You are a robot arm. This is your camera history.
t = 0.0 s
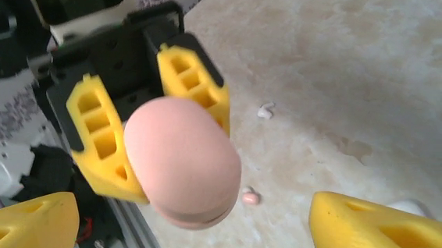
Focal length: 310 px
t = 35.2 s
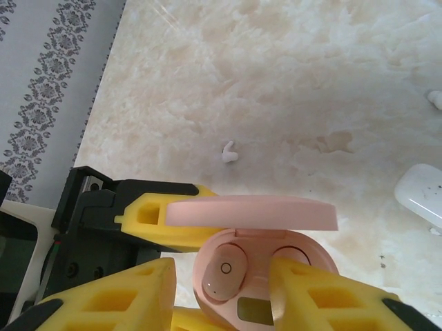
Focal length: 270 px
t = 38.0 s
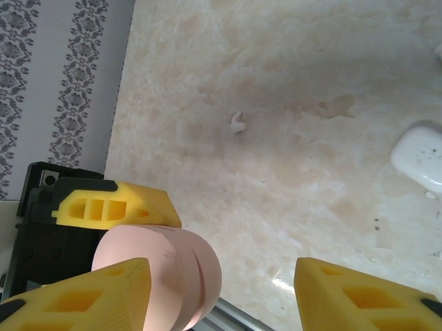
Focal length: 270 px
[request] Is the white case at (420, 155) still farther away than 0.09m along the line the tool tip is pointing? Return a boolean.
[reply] true
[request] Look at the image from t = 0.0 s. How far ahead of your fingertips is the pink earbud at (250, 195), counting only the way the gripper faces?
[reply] roughly 0.237m
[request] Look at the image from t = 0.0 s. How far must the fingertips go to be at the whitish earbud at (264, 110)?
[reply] roughly 0.401m
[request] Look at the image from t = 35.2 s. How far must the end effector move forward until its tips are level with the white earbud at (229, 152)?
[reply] roughly 0.277m
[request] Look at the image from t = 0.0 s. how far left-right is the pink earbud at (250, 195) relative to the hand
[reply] 0.078m to the right
